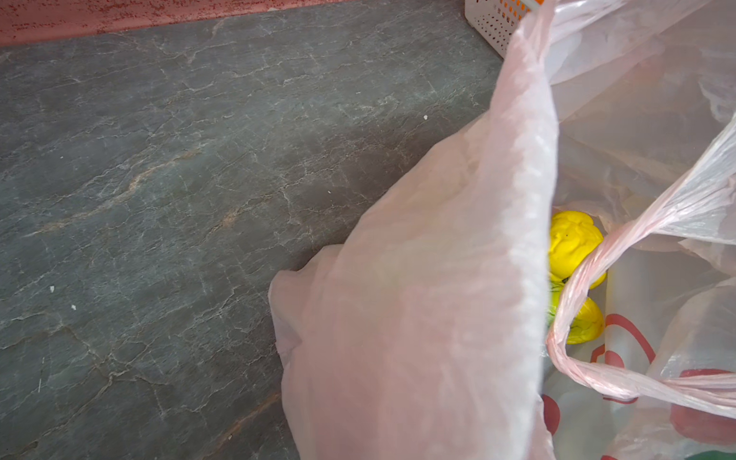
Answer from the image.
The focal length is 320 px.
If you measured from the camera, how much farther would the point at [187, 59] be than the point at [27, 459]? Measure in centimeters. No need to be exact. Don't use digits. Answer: Twenty-one centimetres.
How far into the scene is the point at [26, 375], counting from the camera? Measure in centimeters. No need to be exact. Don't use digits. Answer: Twenty-six centimetres.
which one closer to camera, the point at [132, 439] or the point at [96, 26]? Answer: The point at [132, 439].
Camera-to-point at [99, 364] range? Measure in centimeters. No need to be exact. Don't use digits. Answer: Twenty-seven centimetres.
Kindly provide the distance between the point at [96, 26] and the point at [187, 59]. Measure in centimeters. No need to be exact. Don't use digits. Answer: Sixteen centimetres.
